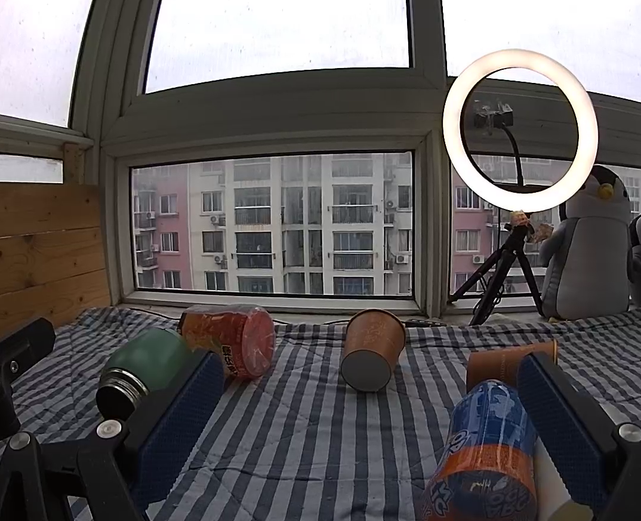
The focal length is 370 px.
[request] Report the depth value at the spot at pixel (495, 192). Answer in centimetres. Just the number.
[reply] 54
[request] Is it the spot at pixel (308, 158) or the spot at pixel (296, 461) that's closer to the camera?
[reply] spot at pixel (296, 461)
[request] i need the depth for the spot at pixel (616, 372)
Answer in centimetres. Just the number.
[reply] 32
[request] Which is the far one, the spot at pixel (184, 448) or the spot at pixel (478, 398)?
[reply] spot at pixel (478, 398)
